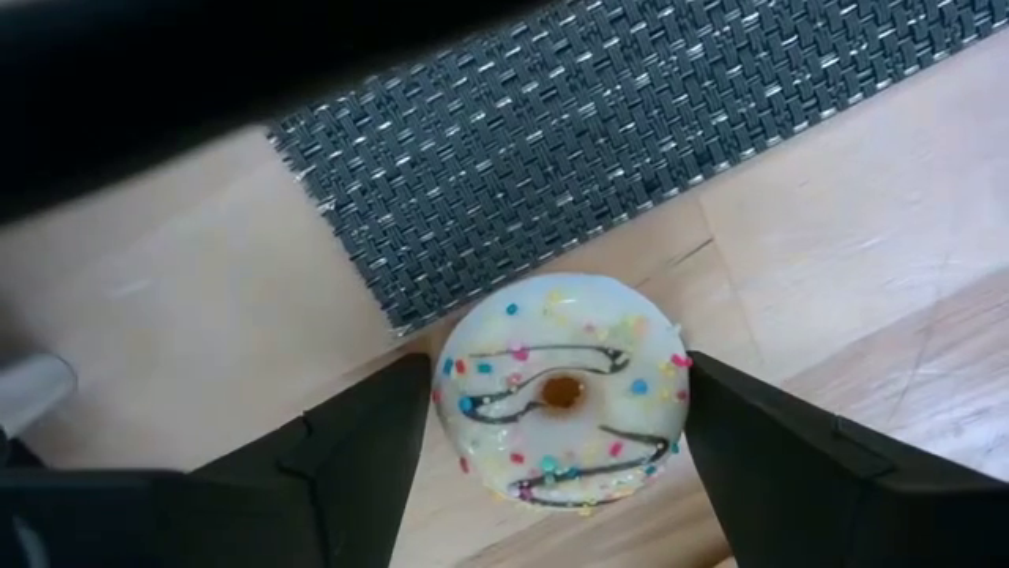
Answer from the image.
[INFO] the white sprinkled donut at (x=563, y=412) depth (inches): 4
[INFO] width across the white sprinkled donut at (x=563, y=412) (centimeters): 5
